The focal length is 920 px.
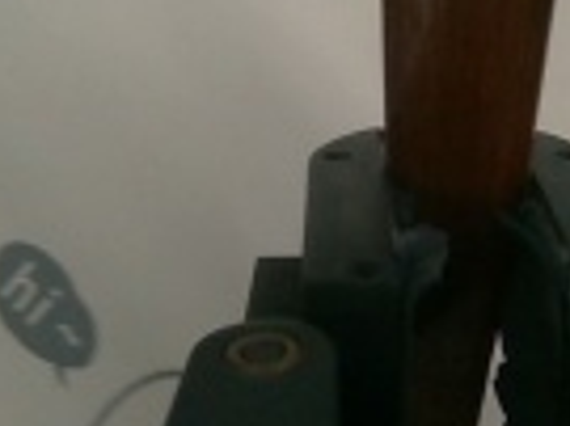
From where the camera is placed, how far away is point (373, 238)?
0.083m

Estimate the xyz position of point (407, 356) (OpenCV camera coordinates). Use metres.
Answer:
(0.010, 0.012, 0.077)

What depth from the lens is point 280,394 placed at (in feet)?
0.224

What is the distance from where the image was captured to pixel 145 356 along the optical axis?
20.7 cm

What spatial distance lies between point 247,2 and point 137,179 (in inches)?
1.82

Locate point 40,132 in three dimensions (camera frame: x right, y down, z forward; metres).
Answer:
(-0.055, -0.019, 0.213)

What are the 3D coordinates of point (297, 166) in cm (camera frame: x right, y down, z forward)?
(0.3, -1.0, 19.8)

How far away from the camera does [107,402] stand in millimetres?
209

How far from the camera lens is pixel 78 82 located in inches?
8.29

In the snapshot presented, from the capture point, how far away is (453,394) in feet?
0.334

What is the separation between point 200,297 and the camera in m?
0.204

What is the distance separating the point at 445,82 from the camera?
84 millimetres

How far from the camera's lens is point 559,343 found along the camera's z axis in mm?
77
